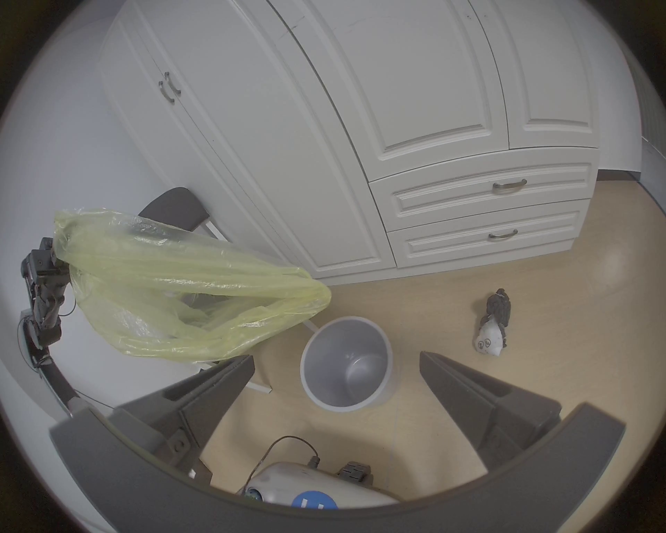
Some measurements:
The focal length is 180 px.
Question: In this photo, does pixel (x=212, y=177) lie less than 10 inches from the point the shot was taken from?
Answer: No

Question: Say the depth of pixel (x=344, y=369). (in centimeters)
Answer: 56.7 centimeters

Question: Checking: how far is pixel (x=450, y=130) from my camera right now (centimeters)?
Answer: 31.1 centimeters

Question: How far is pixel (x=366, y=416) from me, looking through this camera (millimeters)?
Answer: 451 millimeters

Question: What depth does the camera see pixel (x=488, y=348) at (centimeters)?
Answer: 36.6 centimeters

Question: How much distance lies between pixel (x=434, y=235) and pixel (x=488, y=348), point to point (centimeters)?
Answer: 38.3 centimeters

